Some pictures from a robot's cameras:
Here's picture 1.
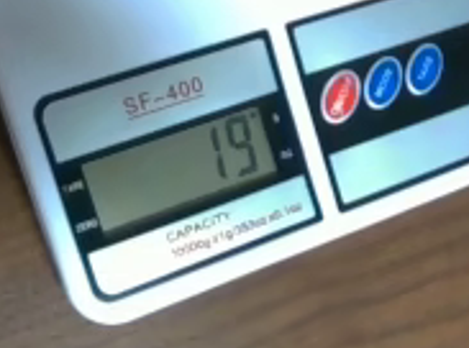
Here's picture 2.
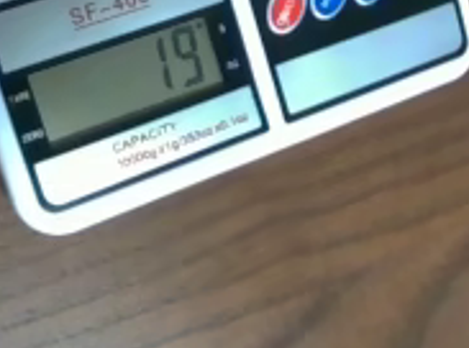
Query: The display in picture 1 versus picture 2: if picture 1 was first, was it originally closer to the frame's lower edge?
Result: yes
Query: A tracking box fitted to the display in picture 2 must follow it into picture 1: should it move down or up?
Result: down
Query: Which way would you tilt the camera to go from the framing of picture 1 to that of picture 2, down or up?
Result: down
